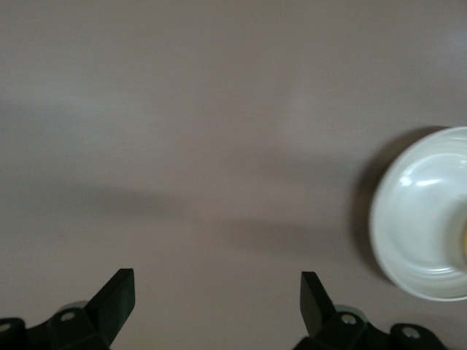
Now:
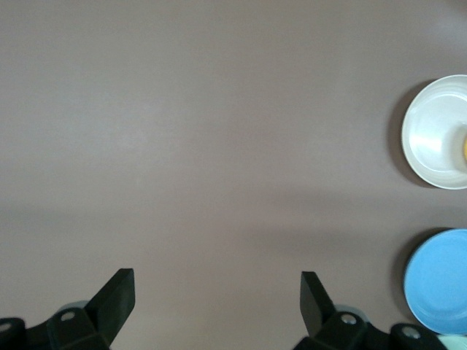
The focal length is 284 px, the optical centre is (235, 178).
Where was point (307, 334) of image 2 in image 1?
on the gripper
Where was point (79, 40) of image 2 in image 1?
out of view
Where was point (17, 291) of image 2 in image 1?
out of view
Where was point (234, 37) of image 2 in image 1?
[89, 42]
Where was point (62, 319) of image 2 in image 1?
on the gripper
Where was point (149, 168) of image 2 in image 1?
out of view
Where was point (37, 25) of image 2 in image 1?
out of view
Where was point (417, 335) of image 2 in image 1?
on the gripper
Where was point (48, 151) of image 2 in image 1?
out of view
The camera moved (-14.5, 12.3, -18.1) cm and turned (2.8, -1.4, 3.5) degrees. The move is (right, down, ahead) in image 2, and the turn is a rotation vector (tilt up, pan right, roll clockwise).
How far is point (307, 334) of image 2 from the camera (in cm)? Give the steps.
Same point in image 1: it moves with the camera, so can't triangulate
Estimated depth ≈ 51.7 cm
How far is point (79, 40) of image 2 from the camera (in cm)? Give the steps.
Same point in image 1: out of view, so can't triangulate
Estimated depth ≈ 45.8 cm
